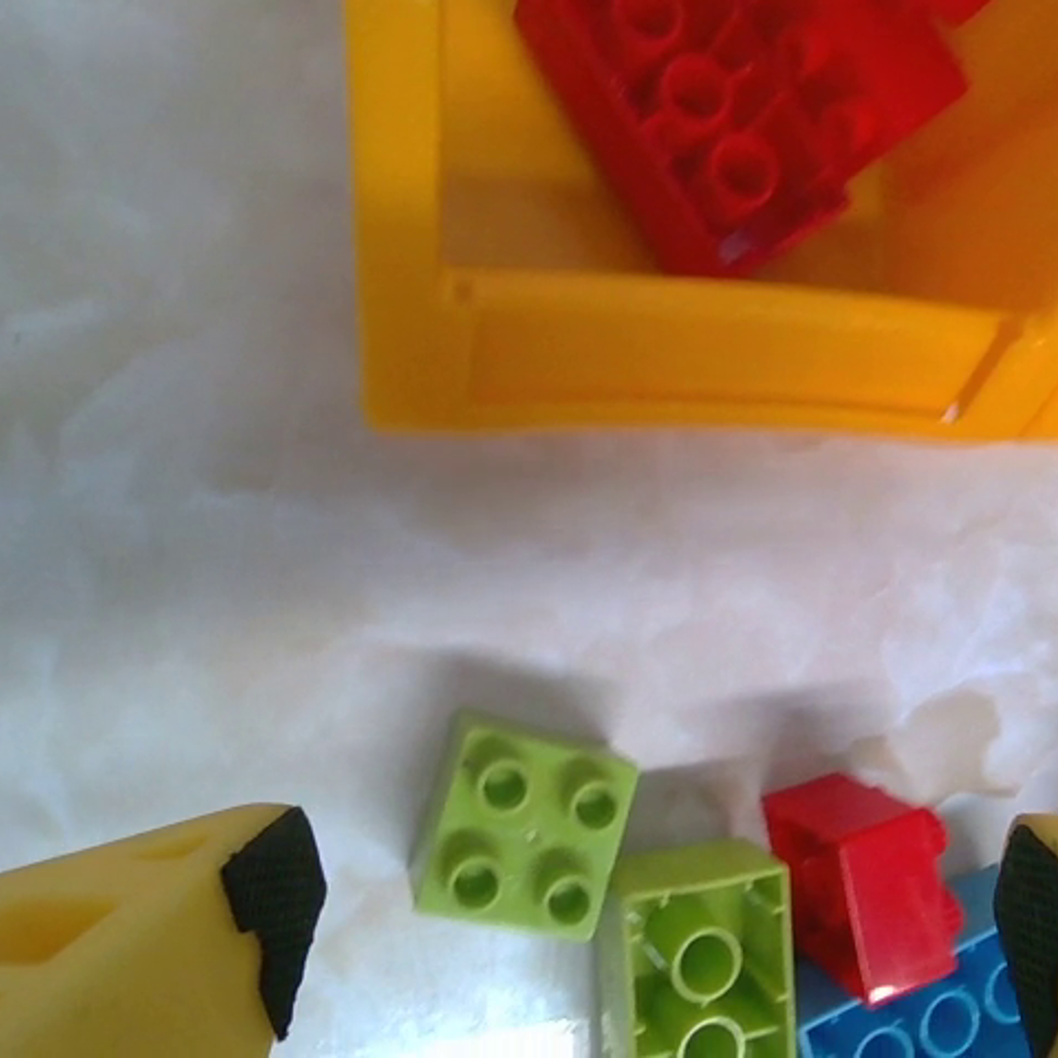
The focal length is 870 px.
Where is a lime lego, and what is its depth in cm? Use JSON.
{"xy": [523, 821], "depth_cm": 14.6}
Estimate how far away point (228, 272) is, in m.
0.152
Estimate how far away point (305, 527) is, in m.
0.155
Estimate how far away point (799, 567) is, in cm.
18.6
